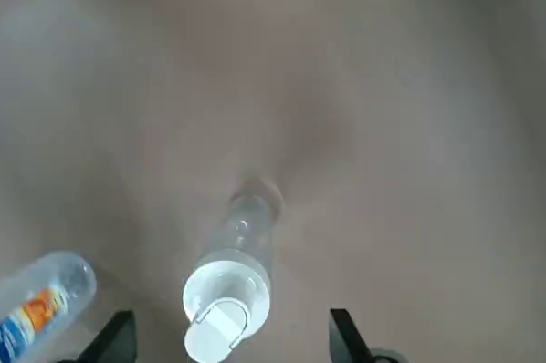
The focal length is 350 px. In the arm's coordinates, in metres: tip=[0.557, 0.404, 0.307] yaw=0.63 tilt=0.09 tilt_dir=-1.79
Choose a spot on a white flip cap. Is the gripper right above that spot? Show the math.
White flip cap: pixel (215, 331)
Going straight down, the gripper lands at: (264, 191)
Gap right in the image ≈ -0.019 m
Gap up in the image ≈ -0.038 m
Image right, in the arm's axes = (cos(yaw), sin(yaw)) = (cos(0.63), sin(0.63)) = (0.808, 0.589)
Image up, in the arm's axes = (-sin(yaw), cos(yaw)) = (-0.589, 0.808)
Move = gap right × image right + gap up × image up = -0.019 × (0.808, 0.589) + (-0.038) × (-0.589, 0.808) = (0.007, -0.042) m
Goal = tip + move = (0.557, 0.404) + (0.007, -0.042) = (0.564, 0.362) m
Length of the move = √(0.007² + (-0.042)²) = 0.043 m
Lined up (within 0.02 m)? 0.043 ≥ 0.02, so no
